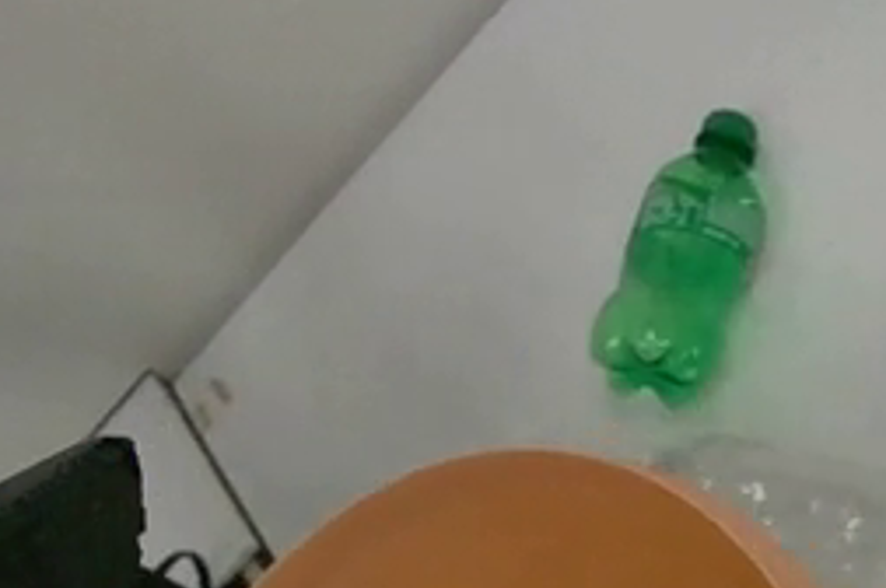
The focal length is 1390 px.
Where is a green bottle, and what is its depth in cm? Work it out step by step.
Position in the image: (698, 236)
Opposite edges: (631, 232), (748, 277)
Size in the image = sqrt((748 - 631)**2 + (277 - 232)**2) = 125 px
Actual size ~ 5.9 cm
Distance = focal length * actual size / size in the image = 1390 * 5.9 / 125 = 65.6 cm
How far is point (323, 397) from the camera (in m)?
0.815
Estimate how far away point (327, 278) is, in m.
0.866
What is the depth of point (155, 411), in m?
0.897
